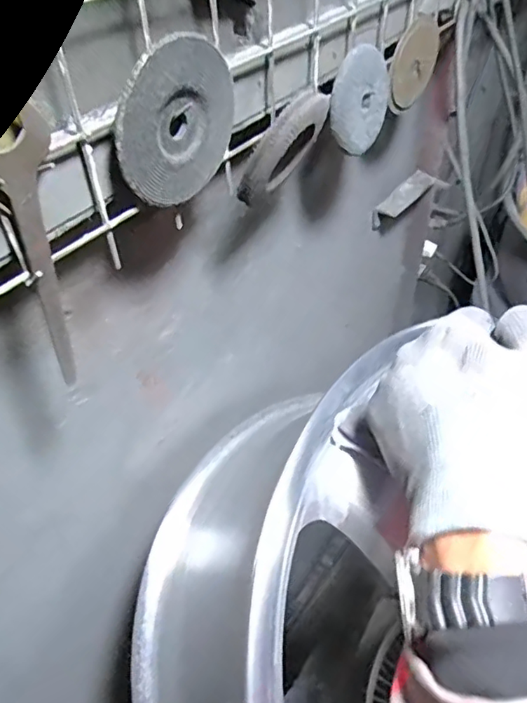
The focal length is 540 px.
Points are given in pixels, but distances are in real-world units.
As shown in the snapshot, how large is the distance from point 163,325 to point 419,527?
11.85 inches

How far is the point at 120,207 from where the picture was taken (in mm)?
330

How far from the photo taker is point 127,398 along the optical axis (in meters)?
0.492

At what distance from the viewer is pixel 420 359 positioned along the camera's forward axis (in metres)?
0.301

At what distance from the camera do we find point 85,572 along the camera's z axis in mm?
564

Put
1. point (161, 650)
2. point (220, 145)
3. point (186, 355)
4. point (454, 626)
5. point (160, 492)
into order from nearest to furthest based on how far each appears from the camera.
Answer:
point (454, 626)
point (220, 145)
point (161, 650)
point (186, 355)
point (160, 492)

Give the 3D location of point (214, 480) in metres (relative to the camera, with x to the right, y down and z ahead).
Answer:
(-0.051, 0.133, 0.559)

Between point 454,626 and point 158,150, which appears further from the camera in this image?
point 158,150

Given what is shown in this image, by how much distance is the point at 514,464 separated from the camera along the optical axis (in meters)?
0.267

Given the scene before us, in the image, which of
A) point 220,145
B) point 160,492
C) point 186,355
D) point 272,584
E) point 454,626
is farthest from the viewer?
point 160,492

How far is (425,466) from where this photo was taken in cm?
28.3

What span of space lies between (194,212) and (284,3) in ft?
0.548

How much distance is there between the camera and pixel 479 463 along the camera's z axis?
26.8cm

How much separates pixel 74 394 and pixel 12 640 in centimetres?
27.3

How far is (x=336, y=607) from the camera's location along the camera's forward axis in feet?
1.949

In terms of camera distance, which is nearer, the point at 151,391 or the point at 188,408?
the point at 151,391

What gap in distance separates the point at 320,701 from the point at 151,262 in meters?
0.446

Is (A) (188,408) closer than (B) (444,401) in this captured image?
No

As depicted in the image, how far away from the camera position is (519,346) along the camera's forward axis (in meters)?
0.280

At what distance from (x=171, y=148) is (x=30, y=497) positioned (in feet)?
0.977

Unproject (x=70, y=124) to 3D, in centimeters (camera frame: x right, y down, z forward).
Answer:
(-10.4, -12.2, 29.1)

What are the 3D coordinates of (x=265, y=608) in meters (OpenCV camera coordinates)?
(0.001, 0.145, 0.307)

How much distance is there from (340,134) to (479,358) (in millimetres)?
265
